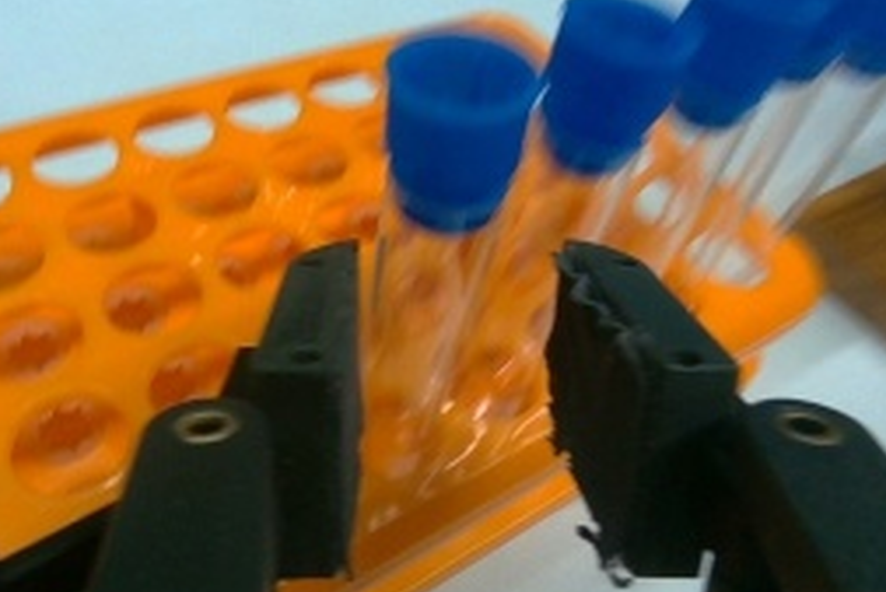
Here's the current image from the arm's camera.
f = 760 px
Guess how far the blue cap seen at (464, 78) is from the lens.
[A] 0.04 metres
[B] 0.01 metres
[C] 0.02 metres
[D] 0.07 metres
D

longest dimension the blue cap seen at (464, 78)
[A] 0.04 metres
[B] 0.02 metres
B

